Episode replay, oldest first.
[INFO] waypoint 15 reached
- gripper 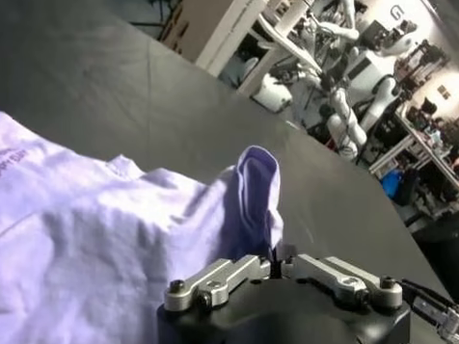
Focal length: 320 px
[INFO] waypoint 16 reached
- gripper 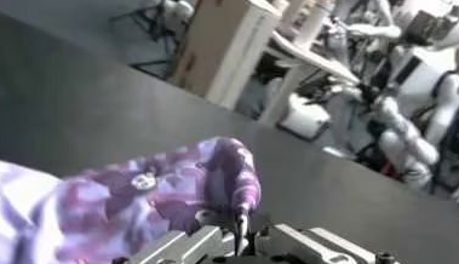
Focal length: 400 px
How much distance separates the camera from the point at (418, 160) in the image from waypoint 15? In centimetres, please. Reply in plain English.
The distance from the camera to the point at (418, 160) in the image from waypoint 15 is 386 centimetres.
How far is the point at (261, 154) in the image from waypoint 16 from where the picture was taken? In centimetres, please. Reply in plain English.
The estimated depth of the point at (261, 154) in the image from waypoint 16 from the camera is 57 centimetres.
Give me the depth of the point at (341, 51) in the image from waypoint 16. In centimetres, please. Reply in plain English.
The depth of the point at (341, 51) in the image from waypoint 16 is 270 centimetres.
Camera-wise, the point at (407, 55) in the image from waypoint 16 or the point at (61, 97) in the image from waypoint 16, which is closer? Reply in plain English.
Comparing the point at (407, 55) in the image from waypoint 16 with the point at (61, 97) in the image from waypoint 16, the nearer to the camera is the point at (61, 97) in the image from waypoint 16.
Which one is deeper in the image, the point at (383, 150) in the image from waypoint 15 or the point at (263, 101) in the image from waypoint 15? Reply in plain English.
Given the point at (263, 101) in the image from waypoint 15 and the point at (383, 150) in the image from waypoint 15, the farther one from the lens is the point at (383, 150) in the image from waypoint 15.
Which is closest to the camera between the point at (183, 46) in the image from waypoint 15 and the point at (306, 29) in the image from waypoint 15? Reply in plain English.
From the camera's viewpoint, the closer of the point at (183, 46) in the image from waypoint 15 and the point at (306, 29) in the image from waypoint 15 is the point at (183, 46) in the image from waypoint 15.
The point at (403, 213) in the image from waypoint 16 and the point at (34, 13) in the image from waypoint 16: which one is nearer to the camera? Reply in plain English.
In the depth comparison of the point at (403, 213) in the image from waypoint 16 and the point at (34, 13) in the image from waypoint 16, the closer one is the point at (403, 213) in the image from waypoint 16.
